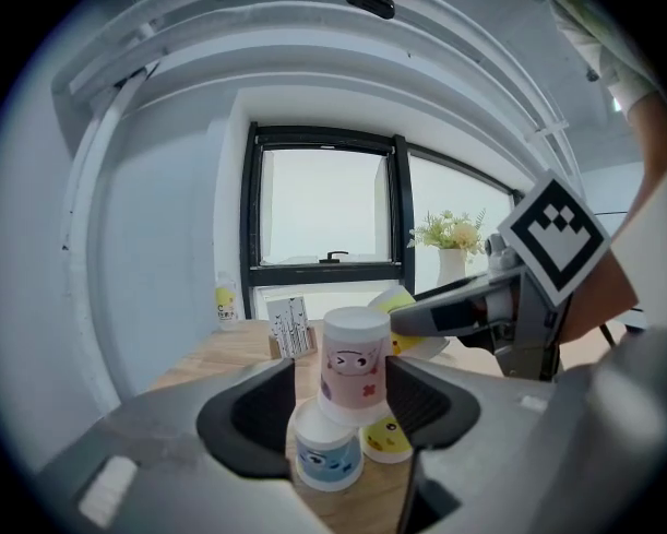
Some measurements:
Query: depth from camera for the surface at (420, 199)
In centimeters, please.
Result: Roughly 99.2 cm.
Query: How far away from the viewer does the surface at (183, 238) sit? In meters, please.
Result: Roughly 0.491 m.
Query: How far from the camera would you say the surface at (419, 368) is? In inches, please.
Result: Roughly 3.1 in.
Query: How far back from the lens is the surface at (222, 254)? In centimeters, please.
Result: Roughly 57.0 cm.
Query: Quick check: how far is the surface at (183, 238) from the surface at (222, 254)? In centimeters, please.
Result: Roughly 16.2 cm.
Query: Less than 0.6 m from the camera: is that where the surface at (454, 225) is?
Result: Yes.
